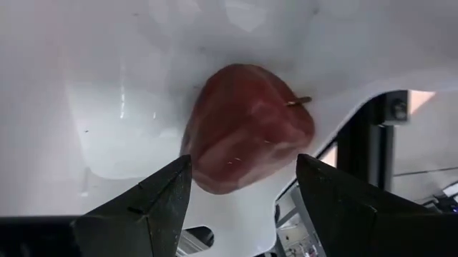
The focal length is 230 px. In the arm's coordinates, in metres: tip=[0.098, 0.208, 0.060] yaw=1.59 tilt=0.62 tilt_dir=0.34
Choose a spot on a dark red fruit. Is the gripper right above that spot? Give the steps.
Dark red fruit: at (246, 132)
Going straight down, the gripper lands at: (244, 142)
Error right in the picture ≈ 0.001 m
Error up in the picture ≈ 0.004 m
Picture right, in the arm's axes = (cos(yaw), sin(yaw)) = (cos(1.59), sin(1.59)) = (-0.019, 1.000)
Picture up, in the arm's axes = (-sin(yaw), cos(yaw)) = (-1.000, -0.019)
Move = error right × picture right + error up × picture up = 0.001 × (-0.019, 1.000) + 0.004 × (-1.000, -0.019) = (-0.004, 0.001) m
New position = tip + move = (0.098, 0.208) + (-0.004, 0.001) = (0.094, 0.209) m
Distance to move = √((-0.004)² + 0.001²) = 0.004 m
Lined up (within 0.02 m)? 0.004 < 0.02, so yes
